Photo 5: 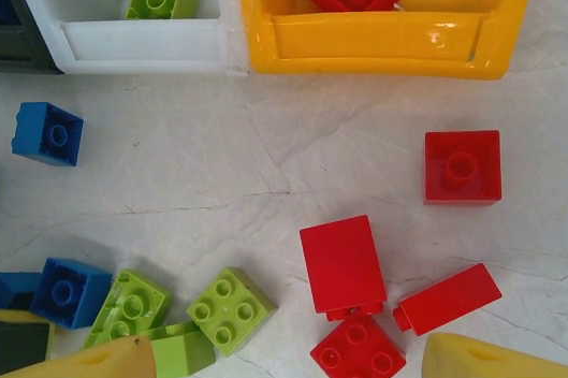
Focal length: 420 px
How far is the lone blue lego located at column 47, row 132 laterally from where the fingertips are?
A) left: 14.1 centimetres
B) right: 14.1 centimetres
A
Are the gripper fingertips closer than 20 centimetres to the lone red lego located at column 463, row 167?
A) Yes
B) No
A
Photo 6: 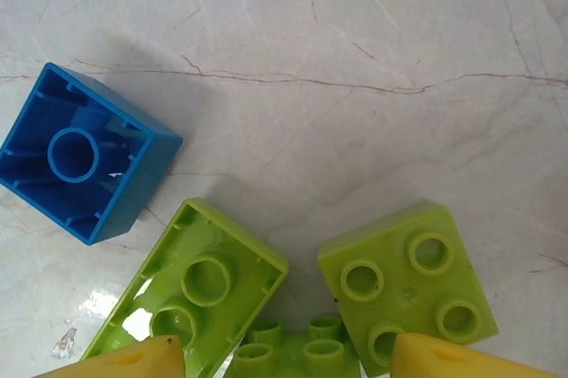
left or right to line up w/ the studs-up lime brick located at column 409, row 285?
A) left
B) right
B
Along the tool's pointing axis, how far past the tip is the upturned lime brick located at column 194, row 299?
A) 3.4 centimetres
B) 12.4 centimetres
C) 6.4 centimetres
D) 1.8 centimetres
D
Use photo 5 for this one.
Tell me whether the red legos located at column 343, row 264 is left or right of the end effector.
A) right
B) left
A
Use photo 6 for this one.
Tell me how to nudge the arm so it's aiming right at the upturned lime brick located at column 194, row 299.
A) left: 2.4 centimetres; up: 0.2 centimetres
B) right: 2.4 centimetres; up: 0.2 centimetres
A
